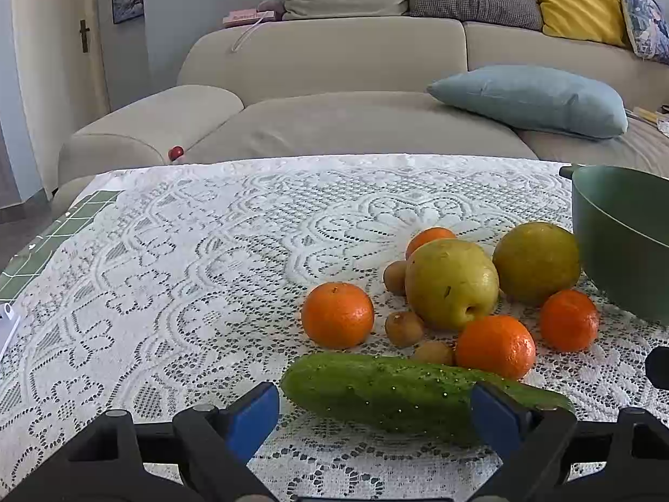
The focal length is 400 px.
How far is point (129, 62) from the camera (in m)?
2.037
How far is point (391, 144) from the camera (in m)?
0.670
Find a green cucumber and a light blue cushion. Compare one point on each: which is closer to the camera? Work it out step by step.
Green cucumber: pixel (391, 393), depth ≈ 19.6 cm
Light blue cushion: pixel (540, 99), depth ≈ 72.9 cm
Comparison: 19.6 < 72.9
Answer: green cucumber
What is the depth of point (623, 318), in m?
0.288
